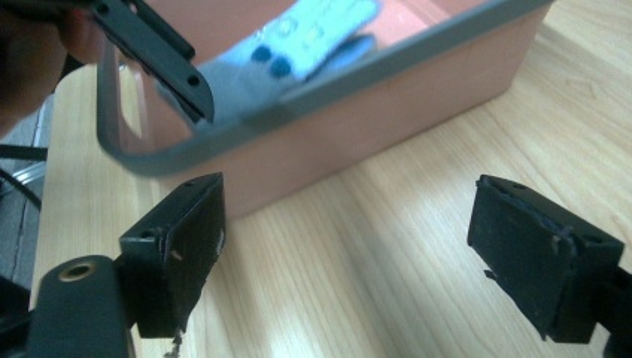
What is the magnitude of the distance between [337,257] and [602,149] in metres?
0.172

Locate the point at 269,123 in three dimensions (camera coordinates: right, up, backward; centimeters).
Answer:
(-2.2, 2.6, -15.2)

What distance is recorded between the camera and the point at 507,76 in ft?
0.695

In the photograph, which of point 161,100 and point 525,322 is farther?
point 161,100

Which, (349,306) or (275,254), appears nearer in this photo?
(349,306)

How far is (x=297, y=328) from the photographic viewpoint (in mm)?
178

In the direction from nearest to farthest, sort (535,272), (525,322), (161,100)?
1. (535,272)
2. (525,322)
3. (161,100)

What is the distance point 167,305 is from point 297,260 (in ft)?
0.458

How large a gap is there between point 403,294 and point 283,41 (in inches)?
6.31

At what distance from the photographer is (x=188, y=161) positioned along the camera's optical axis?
0.497ft

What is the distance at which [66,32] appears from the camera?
0.384ft

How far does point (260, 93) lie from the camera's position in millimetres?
176

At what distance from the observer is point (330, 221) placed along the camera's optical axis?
0.207 m

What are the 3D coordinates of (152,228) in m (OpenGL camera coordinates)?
(-0.031, -0.010, -0.061)

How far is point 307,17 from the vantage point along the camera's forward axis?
0.648 ft

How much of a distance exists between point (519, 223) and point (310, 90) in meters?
0.101

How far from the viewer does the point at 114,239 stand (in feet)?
0.775
